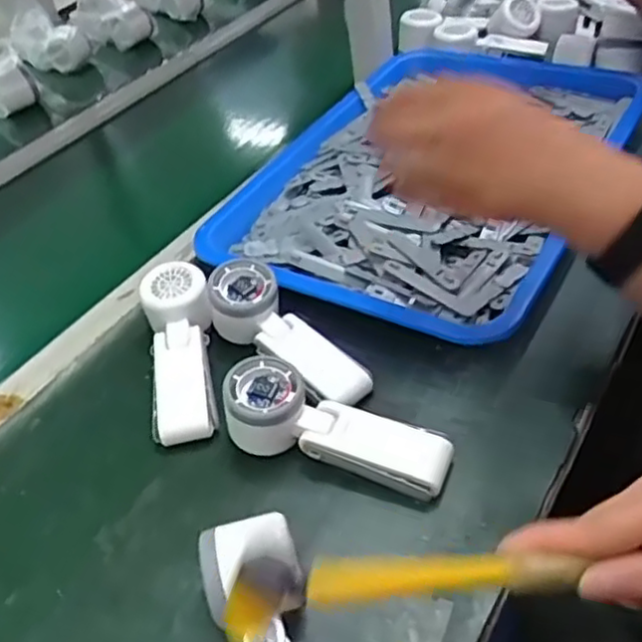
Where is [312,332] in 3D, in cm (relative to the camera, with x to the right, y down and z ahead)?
(-0.7, 1.0, 57.7)

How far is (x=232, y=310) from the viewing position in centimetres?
57.4

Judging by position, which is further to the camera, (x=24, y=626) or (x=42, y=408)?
(x=42, y=408)

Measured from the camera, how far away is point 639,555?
1.032ft

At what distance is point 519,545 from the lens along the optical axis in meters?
0.328

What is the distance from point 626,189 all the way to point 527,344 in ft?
0.497

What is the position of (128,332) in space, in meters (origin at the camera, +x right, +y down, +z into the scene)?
(-0.174, 0.011, 0.631)

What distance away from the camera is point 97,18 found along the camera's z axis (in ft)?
3.991

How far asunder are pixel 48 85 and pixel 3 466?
0.823 metres

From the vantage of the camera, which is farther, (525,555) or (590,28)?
(590,28)

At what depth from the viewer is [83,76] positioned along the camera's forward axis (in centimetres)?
116.9

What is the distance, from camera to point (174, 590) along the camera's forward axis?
45.6 cm

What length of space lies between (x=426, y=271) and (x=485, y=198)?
0.447 feet

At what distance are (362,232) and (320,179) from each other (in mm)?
115

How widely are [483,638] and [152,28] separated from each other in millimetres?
1151

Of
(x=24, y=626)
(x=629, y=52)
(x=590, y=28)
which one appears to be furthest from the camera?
(x=590, y=28)

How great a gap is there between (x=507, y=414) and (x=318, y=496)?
0.516 ft

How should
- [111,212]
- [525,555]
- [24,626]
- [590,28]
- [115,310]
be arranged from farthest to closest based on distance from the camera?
1. [111,212]
2. [590,28]
3. [115,310]
4. [24,626]
5. [525,555]

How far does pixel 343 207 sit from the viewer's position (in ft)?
2.198

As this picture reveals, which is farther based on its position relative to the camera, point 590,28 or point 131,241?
point 131,241

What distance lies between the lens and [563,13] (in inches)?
37.17

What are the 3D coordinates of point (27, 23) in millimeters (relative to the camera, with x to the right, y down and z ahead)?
(-481, -486, 1155)

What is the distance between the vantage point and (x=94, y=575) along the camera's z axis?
467 millimetres
